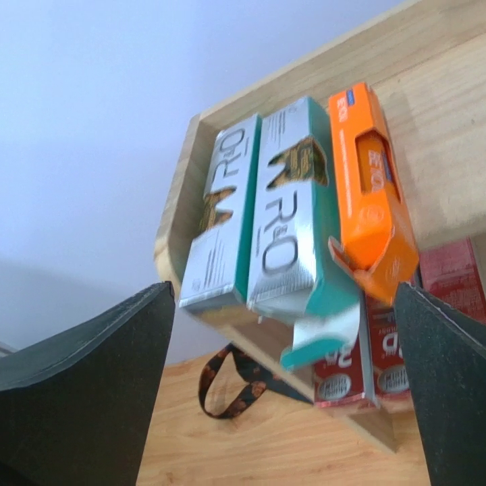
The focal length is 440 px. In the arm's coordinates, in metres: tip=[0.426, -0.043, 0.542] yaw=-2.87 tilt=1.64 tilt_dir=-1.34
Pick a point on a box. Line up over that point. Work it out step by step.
Box: pixel (374, 252)
Where the gripper would land: (406, 409)
Offset right in the image ≈ 0.011 m (measured parallel to the ground, though from here the point appears left of the landing spot)
Offset up in the image ≈ 0.073 m
Image right, in the arm's axes = (cos(yaw), sin(yaw)) = (cos(-2.87), sin(-2.87)) = (-0.963, -0.268)
Image up, in the arm's axes = (-sin(yaw), cos(yaw)) = (0.268, -0.963)
Move = offset right · image right + offset up · image up = 0.011 · (-0.963, -0.268) + 0.073 · (0.268, -0.963) = (0.009, -0.073) m
Goal = tip + move = (0.426, -0.043) + (0.009, -0.073) = (0.435, -0.116) m
Length of the move = √(0.009² + (-0.073)²) = 0.074 m
Lined up to begin with (within 0.02 m)? 0.074 ≥ 0.02, so no
